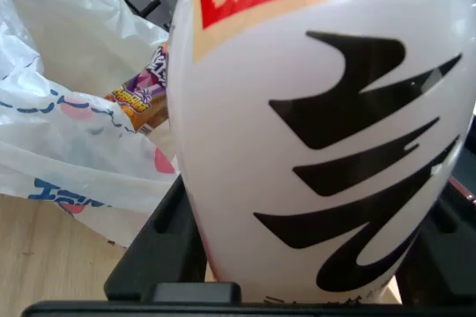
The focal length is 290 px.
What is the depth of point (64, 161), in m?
0.161
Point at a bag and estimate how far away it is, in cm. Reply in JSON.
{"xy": [74, 158], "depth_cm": 16.3}
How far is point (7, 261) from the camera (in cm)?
17.4
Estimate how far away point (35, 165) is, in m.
0.155
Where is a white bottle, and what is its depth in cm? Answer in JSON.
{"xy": [323, 87], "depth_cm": 5.0}
